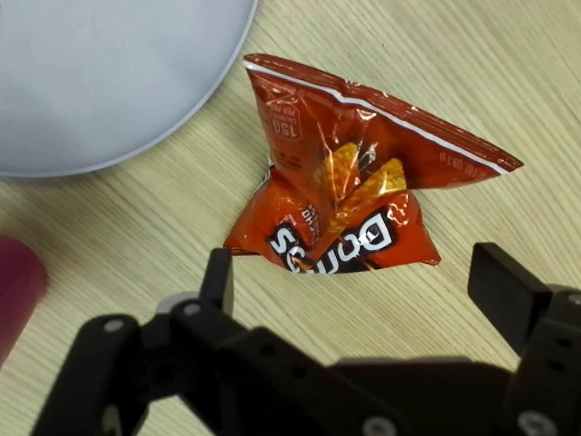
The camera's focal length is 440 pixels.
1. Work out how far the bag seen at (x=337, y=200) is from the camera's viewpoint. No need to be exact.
Roughly 19 cm
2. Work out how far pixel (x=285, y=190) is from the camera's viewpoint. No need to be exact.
Roughly 24 cm
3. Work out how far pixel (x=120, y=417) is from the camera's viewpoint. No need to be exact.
Roughly 9 cm
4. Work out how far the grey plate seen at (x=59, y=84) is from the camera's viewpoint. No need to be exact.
Roughly 24 cm
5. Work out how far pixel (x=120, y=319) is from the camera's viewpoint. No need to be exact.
Roughly 11 cm
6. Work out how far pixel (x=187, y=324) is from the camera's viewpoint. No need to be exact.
Roughly 11 cm
